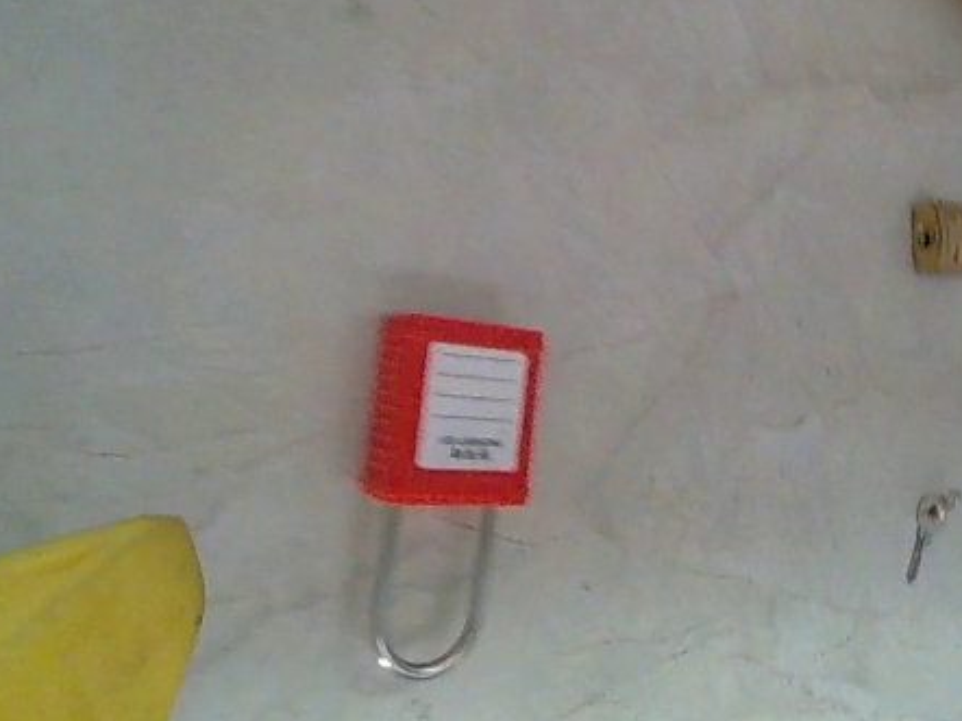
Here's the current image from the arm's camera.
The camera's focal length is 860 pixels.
To increase the gap between the key at pixel (x=930, y=530) and the padlock by moving only the key at pixel (x=930, y=530), do I sweep it left or right in the image? Answer in JSON.
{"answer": "right"}
Putting the padlock into the spot the key at pixel (x=930, y=530) currently occupies means moving it which way in the image, right or left? Answer in JSON.
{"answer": "right"}
A helper must lay a rope straight from the camera to one object. Which requires the shortest rope, the key at pixel (x=930, y=530) or the padlock? Answer in JSON.
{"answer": "the padlock"}
Scanning this photo from top to bottom, which do you reach first, the padlock or the key at pixel (x=930, y=530)? Answer in JSON.
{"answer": "the padlock"}
If the gripper always grabs whichever remaining object is closest to the camera, would it grab the padlock earlier than the key at pixel (x=930, y=530)? Answer in JSON.
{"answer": "yes"}
